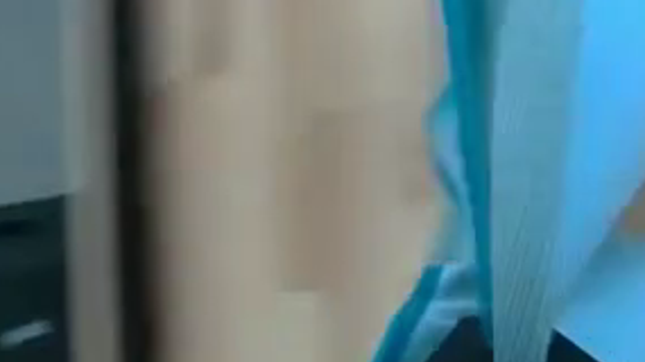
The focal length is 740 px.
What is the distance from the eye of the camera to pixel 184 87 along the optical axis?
40.9 cm

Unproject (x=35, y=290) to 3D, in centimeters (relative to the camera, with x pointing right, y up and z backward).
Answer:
(-26.1, -10.2, -71.3)

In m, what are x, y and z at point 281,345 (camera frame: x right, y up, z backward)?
(-0.020, -0.084, -0.375)

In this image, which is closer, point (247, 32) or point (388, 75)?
point (388, 75)

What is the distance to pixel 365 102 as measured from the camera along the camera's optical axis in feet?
1.217

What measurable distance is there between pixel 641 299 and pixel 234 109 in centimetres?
22.5

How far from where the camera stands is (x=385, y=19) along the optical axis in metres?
0.371

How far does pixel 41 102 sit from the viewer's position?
1.507m

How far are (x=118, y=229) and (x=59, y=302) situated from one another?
0.343m

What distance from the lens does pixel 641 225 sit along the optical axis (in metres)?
0.316

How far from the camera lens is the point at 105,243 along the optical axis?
1.296 ft

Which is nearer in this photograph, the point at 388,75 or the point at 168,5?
the point at 388,75

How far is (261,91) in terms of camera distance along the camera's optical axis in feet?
1.288

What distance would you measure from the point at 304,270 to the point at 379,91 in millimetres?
97

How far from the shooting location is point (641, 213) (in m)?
0.317

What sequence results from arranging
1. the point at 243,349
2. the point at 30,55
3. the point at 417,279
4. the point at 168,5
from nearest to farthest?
the point at 417,279 → the point at 243,349 → the point at 168,5 → the point at 30,55

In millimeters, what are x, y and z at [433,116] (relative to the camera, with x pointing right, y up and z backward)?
(55, 31, -357)

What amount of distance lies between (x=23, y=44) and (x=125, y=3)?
1.223m

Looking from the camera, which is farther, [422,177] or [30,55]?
[30,55]

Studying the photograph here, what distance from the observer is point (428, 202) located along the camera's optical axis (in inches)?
13.93

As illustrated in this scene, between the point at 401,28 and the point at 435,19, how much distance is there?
0.70 inches

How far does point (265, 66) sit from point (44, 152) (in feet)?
3.968

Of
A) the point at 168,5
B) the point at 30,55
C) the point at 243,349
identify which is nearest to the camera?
the point at 243,349
